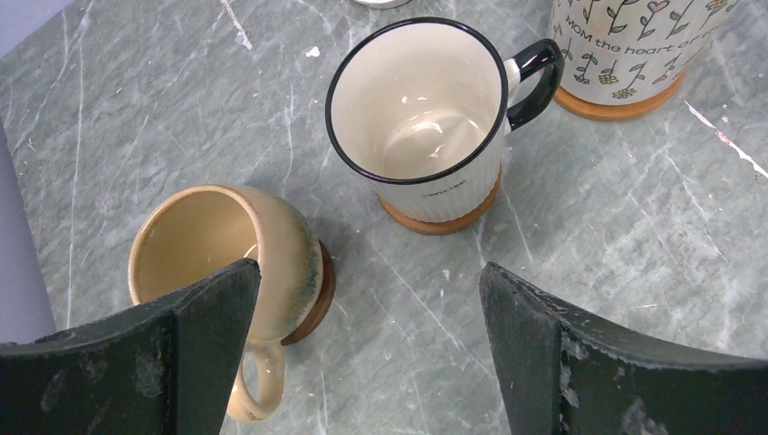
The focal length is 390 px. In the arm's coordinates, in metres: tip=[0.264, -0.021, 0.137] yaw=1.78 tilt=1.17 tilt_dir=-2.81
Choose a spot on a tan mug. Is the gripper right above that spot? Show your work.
Tan mug: at (219, 224)
Where the gripper would land: (424, 294)
Gap right in the image ≈ -0.125 m
Gap up in the image ≈ 0.042 m
Image right, in the arm's axes = (cos(yaw), sin(yaw)) = (cos(1.78), sin(1.78)) = (-0.208, 0.978)
Image up, in the arm's axes = (-sin(yaw), cos(yaw)) = (-0.978, -0.208)
Move = gap right × image right + gap up × image up = -0.125 × (-0.208, 0.978) + 0.042 × (-0.978, -0.208) = (-0.015, -0.131) m
Target = tip + move = (0.264, -0.021) + (-0.015, -0.131) = (0.249, -0.152) m
Length of the move = √((-0.015)² + (-0.131)²) = 0.132 m
Lined up (within 0.02 m)? 0.132 ≥ 0.02, so no
